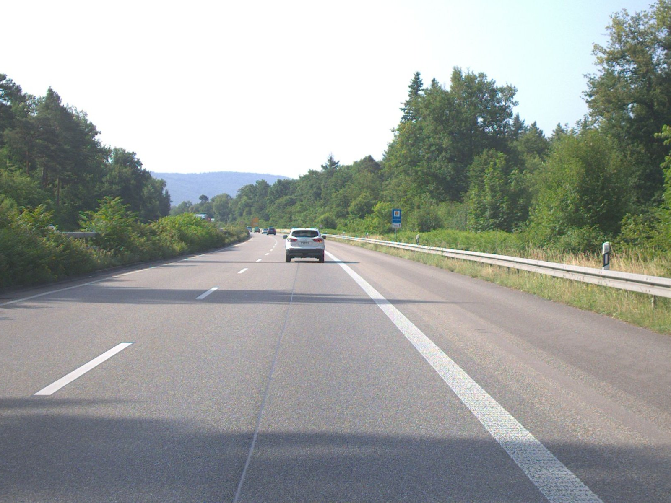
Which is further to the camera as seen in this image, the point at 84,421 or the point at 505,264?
the point at 505,264

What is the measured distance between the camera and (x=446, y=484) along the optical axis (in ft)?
27.5

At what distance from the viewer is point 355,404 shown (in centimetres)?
1229

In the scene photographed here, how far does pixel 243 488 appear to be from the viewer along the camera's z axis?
8386 mm

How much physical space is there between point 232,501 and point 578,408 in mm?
4920

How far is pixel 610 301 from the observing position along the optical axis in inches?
1064

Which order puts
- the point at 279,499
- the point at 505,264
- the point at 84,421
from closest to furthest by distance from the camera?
the point at 279,499
the point at 84,421
the point at 505,264

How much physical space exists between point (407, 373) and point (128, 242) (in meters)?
40.5

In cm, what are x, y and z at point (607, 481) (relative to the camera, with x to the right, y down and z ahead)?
(163, 137, 862)

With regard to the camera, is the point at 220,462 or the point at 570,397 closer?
the point at 220,462

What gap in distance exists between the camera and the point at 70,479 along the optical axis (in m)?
8.52

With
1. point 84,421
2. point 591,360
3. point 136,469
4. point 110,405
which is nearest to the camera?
point 136,469

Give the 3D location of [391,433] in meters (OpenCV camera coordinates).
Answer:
(0.42, 1.34, 10.66)

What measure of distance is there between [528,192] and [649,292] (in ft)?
160

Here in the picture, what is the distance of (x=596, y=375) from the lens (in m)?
14.9

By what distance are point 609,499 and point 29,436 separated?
423 cm

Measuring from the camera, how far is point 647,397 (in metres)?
12.9

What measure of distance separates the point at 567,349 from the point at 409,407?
249 inches

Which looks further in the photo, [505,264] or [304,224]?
[304,224]

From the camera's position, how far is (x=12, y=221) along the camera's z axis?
37.9 meters

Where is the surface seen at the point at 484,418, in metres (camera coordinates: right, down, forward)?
(1.19, 1.32, 11.44)

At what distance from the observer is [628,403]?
1254 cm

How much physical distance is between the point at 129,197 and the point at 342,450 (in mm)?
50170
